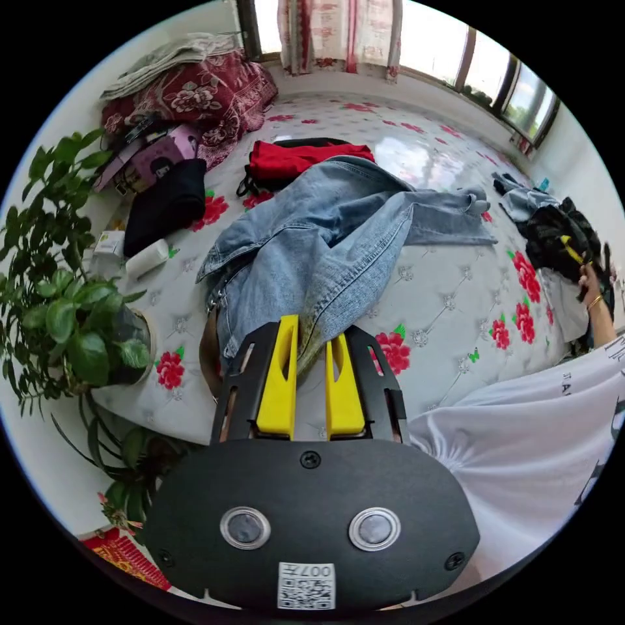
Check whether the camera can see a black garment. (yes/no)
Yes.
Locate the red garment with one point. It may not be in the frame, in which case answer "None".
column 300, row 159
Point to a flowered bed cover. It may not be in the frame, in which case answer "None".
column 449, row 306
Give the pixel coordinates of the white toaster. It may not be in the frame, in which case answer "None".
None
